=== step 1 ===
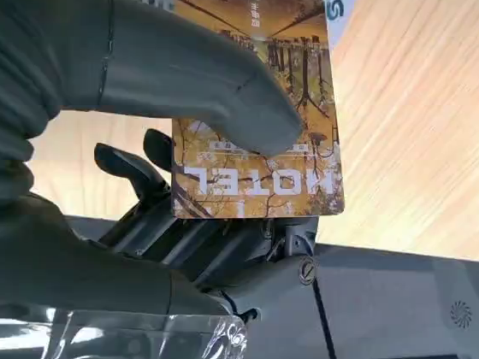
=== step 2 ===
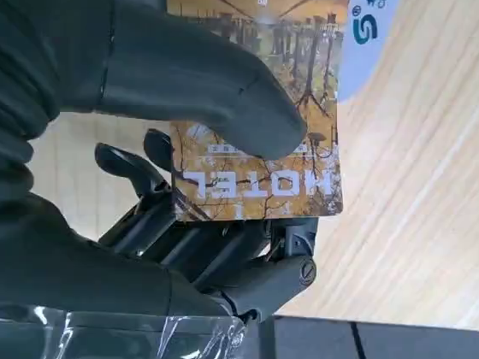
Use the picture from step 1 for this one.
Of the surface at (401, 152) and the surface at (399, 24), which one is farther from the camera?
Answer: the surface at (401, 152)
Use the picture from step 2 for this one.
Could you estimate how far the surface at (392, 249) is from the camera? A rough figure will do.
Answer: roughly 22 centimetres
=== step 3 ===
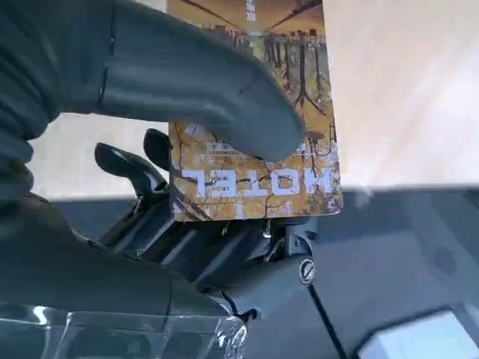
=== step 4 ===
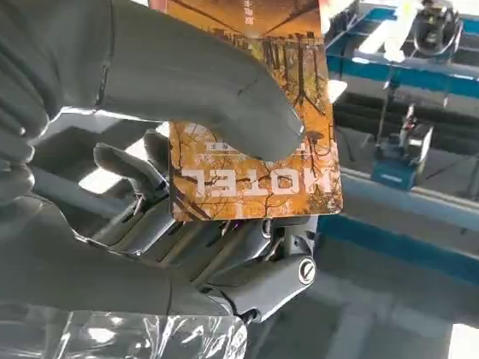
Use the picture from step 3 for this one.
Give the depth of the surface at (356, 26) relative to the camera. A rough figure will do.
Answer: roughly 24 centimetres
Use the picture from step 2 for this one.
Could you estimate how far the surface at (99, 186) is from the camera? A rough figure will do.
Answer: roughly 20 centimetres
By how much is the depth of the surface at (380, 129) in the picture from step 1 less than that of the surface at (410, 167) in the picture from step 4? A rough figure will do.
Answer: 194 centimetres
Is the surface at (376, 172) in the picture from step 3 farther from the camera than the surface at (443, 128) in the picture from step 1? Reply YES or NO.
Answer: YES
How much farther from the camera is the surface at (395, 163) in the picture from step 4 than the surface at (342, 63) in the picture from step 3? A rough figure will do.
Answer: 200 centimetres
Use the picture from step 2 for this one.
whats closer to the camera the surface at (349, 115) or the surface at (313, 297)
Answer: the surface at (349, 115)
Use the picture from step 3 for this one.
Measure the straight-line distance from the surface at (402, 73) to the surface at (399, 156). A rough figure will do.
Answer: roughly 9 centimetres
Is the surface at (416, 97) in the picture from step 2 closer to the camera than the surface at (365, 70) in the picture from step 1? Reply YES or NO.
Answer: YES
